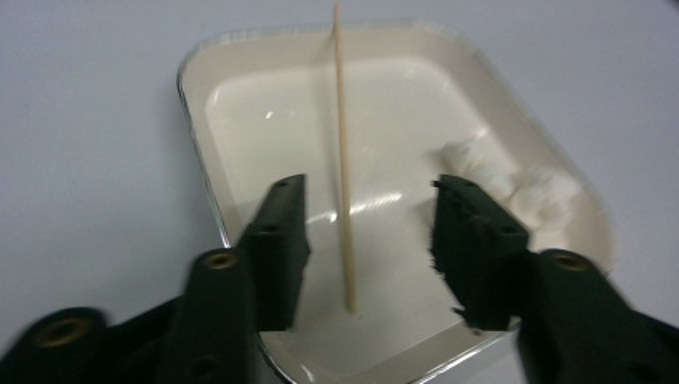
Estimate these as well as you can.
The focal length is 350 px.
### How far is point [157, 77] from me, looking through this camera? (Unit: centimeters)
Approximately 16 cm

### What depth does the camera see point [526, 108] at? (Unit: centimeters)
Approximately 20 cm

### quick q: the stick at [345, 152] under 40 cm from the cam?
Yes

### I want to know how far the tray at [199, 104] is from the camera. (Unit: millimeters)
Approximately 145 mm

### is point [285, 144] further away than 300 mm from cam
No

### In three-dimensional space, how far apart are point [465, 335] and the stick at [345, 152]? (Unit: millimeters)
Approximately 87 mm

